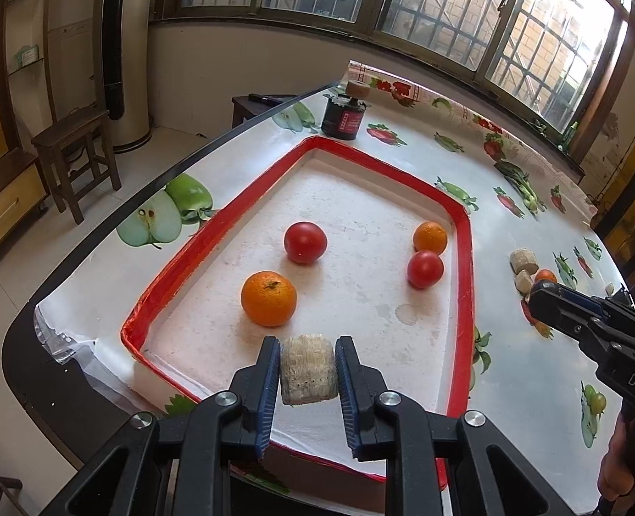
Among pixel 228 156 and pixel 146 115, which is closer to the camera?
pixel 228 156

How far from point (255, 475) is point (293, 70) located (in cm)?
162.2

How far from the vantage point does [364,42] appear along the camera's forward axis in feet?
3.522

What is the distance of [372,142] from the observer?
1.394 ft

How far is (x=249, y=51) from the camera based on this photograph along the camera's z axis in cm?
123.9

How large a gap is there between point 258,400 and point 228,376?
87 mm

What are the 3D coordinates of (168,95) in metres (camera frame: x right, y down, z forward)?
(-1.013, -1.148, 1.528)

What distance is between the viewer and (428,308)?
22.5 centimetres

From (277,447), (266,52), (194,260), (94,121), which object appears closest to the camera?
(277,447)

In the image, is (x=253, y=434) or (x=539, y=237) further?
(x=539, y=237)

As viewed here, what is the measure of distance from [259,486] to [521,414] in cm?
22.9

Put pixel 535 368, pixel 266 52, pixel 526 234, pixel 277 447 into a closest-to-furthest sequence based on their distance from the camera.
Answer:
pixel 277 447 < pixel 535 368 < pixel 526 234 < pixel 266 52

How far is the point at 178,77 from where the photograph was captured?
4.648ft

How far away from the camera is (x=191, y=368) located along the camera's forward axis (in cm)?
14.8

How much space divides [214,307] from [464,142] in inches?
26.60

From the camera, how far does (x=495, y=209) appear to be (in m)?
0.401

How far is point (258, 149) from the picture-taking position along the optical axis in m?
0.305

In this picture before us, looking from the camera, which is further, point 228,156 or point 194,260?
point 228,156

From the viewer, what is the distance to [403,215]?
0.303m

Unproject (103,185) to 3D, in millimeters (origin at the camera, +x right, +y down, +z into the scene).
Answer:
(-1218, -434, 1240)

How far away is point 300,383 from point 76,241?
1.434m

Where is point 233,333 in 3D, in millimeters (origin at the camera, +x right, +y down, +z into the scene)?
(-53, 48, 171)

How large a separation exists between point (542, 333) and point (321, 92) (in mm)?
533
